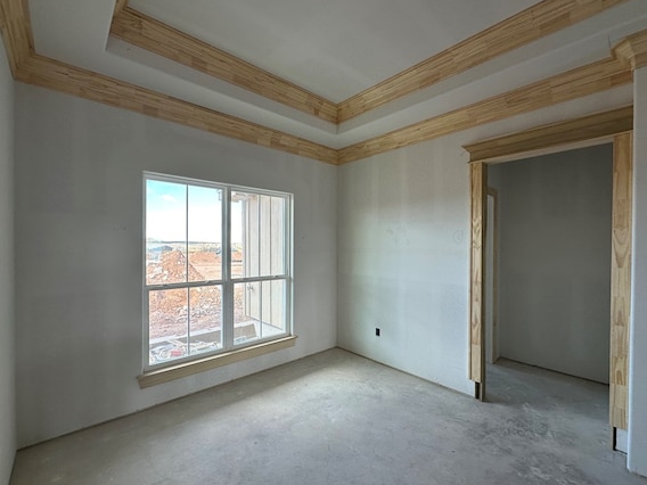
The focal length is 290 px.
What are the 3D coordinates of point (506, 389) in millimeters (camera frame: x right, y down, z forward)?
(1904, 1536, 2993)

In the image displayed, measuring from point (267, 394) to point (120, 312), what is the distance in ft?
5.08

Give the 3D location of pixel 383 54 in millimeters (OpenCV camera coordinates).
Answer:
(518, -1621, 2554)

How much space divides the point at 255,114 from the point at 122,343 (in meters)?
2.48

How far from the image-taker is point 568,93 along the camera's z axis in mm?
2355

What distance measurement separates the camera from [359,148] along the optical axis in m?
3.97

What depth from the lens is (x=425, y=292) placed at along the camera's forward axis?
10.7 feet

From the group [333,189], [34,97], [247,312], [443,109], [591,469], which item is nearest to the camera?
[591,469]

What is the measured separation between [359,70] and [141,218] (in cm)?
242

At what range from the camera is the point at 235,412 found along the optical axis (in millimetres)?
2610

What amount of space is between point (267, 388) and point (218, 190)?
7.11 feet

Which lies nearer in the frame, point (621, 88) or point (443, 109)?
point (621, 88)

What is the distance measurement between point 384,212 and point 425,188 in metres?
0.61

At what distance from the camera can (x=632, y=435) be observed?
6.09 ft

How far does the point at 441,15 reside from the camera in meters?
2.12

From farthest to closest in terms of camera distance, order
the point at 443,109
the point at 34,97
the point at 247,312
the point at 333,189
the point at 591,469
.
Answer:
1. the point at 333,189
2. the point at 247,312
3. the point at 443,109
4. the point at 34,97
5. the point at 591,469

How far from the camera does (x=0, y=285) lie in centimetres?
169

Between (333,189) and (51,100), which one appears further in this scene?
(333,189)

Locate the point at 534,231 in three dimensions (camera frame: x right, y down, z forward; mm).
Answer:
(2678, -135, 3678)

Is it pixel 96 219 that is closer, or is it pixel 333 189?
pixel 96 219

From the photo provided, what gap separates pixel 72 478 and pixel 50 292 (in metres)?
1.27

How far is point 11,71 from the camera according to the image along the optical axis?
208 cm

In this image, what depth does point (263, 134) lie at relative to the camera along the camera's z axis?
3440 mm
